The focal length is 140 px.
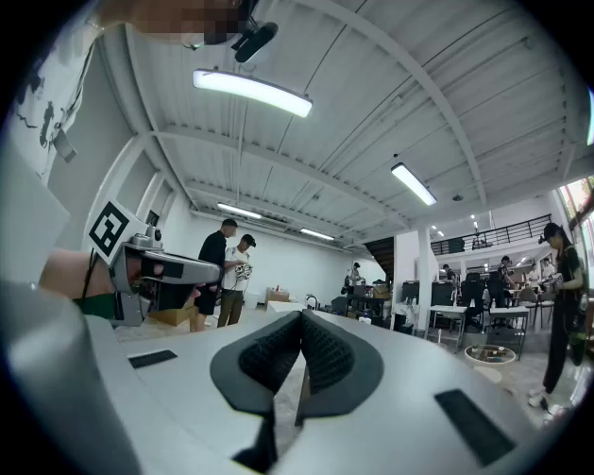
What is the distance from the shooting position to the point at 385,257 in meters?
5.011

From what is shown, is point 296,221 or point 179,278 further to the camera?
point 296,221

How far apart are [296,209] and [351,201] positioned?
1.579 meters

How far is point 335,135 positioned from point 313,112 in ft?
1.438

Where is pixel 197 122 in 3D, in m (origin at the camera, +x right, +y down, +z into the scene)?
(-1.565, -1.802, 1.615)

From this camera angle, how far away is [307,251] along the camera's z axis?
5809mm

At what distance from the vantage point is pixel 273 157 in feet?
7.071

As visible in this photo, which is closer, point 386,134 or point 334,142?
point 386,134

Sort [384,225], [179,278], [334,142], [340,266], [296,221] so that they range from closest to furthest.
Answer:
[179,278] < [334,142] < [384,225] < [296,221] < [340,266]

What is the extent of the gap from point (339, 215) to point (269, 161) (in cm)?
257.1

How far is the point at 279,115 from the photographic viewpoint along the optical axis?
60.27 inches

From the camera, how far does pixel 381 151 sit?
5.686 ft

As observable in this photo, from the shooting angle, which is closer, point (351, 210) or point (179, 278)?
point (179, 278)

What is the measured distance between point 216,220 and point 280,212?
2.584 meters

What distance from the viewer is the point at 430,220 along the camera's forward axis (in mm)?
2815

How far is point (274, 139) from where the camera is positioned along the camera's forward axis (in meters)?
1.927

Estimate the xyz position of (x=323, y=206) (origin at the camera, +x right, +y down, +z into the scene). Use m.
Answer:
(0.689, -0.817, 3.635)

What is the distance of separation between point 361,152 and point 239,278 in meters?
2.690

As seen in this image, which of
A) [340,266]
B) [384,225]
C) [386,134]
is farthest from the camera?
[340,266]

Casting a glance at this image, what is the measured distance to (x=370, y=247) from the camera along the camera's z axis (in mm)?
5209

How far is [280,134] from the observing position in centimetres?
183.1

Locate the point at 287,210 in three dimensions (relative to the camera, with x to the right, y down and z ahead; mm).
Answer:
(-275, -796, 4089)

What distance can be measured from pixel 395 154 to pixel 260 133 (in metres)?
2.052
